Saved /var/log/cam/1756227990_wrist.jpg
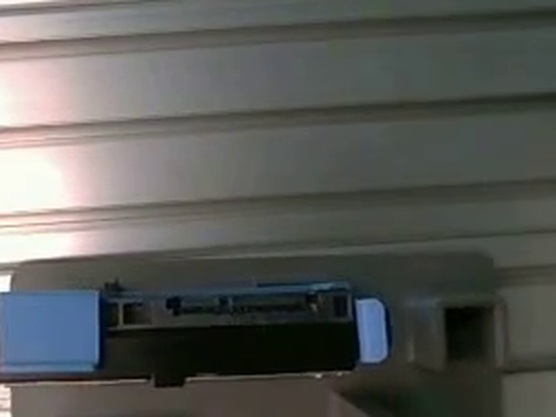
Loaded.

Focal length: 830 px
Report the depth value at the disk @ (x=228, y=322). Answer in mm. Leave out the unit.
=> 220
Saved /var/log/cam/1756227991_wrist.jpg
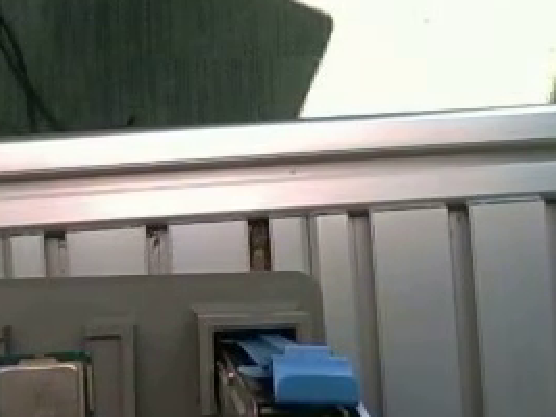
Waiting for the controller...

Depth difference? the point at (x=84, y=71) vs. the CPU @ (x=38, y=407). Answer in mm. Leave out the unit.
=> 872
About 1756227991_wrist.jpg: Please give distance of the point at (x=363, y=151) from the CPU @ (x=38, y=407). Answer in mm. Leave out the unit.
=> 158
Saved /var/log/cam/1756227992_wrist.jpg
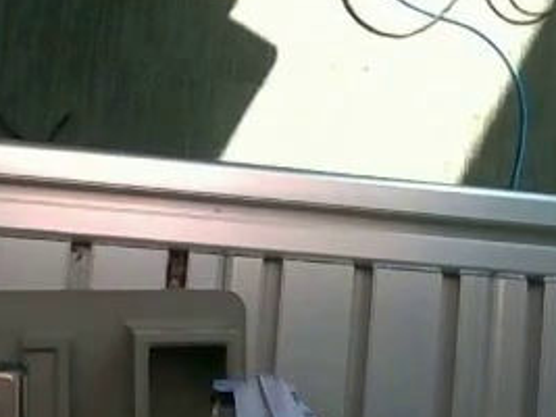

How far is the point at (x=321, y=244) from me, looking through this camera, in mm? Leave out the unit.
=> 354
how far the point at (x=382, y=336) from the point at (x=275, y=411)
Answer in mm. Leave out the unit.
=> 194
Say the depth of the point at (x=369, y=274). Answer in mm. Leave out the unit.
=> 361
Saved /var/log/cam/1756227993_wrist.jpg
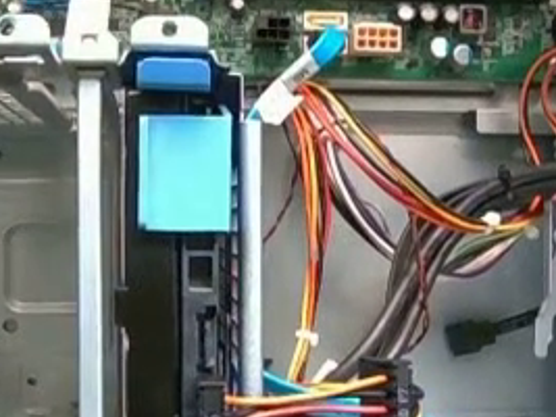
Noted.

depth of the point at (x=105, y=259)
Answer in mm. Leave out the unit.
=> 189
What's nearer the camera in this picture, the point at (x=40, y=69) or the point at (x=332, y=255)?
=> point at (x=40, y=69)
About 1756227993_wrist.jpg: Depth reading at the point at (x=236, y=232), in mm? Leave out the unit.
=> 199
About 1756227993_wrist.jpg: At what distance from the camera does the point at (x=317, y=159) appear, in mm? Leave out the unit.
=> 294
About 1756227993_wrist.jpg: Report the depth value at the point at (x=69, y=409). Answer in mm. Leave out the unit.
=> 319
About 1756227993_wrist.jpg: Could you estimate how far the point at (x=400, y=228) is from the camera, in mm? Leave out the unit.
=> 345
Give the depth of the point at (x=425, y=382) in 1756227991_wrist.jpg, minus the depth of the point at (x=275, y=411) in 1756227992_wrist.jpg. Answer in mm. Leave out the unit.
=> 159
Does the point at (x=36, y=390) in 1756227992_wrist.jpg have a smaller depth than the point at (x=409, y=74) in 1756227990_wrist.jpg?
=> Yes.
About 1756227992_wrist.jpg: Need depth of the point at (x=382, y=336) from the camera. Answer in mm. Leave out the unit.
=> 357
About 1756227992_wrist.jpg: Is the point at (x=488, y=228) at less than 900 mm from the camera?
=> Yes.
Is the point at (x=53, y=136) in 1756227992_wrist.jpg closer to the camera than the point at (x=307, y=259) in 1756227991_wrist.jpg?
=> No.
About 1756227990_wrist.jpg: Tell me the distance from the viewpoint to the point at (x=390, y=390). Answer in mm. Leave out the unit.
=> 369
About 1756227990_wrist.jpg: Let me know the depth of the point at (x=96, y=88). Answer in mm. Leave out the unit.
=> 377
